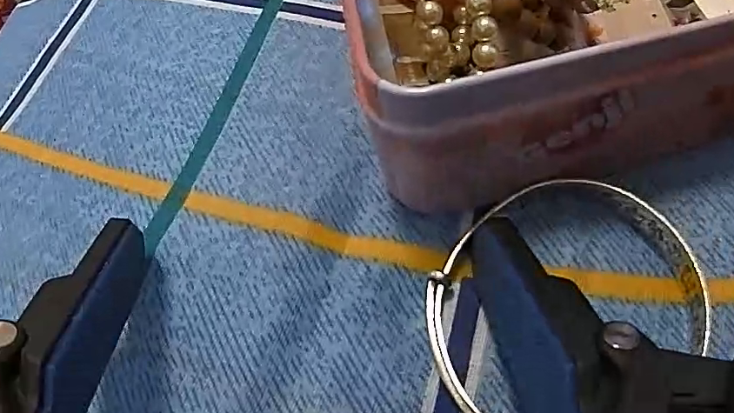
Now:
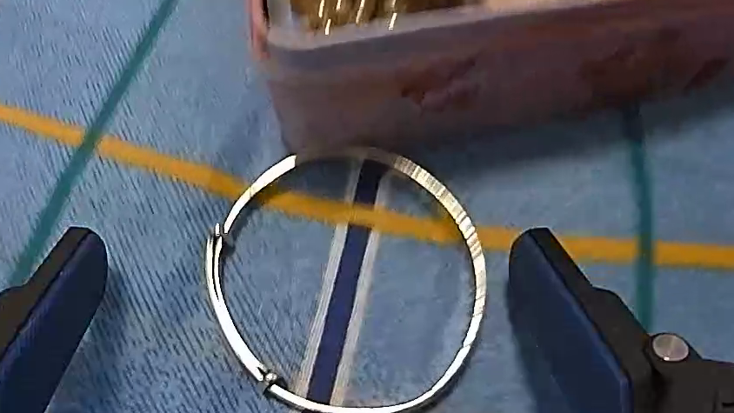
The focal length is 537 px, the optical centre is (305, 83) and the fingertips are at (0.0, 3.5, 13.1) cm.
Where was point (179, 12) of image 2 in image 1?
[266, 51]
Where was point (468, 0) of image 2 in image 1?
[576, 26]
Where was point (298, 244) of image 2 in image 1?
[409, 301]
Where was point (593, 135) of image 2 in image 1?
[713, 165]
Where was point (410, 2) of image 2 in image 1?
[513, 32]
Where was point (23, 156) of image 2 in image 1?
[102, 211]
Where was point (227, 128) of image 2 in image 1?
[326, 176]
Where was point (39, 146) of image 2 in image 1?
[120, 201]
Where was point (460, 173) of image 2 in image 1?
[579, 216]
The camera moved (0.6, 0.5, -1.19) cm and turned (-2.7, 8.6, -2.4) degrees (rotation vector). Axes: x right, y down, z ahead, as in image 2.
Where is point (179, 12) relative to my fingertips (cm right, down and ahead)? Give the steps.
Same point in image 1: (266, 51)
Lens distortion: too large to triangulate
Depth ≈ 17.9 cm
Right of the camera = (x - centre x) · depth / focal length = (179 - 305) · 17.9 / 537 = -4.2 cm
Down from the camera = (y - centre y) · depth / focal length = (12 - 83) · 17.9 / 537 = -2.4 cm
Offset = (right, down, depth) - fingertips = (-4.2, -2.4, 17.9) - (0.0, 3.5, 13.1) = (-4.2, -5.9, 4.8) cm
Would closing now pinch that exact spot? no
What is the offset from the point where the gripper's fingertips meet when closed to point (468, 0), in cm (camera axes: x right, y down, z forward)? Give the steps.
Same point in image 1: (576, 26)
Lens distortion: too large to triangulate
Depth ≈ 17.4 cm
Right of the camera ≈ 5.5 cm
Down from the camera ≈ -2.8 cm
Offset = (right, down, depth) - fingertips = (5.5, -2.8, 17.4) - (0.0, 3.5, 13.1) = (5.5, -6.3, 4.3) cm
Would closing now pinch that exact spot? no
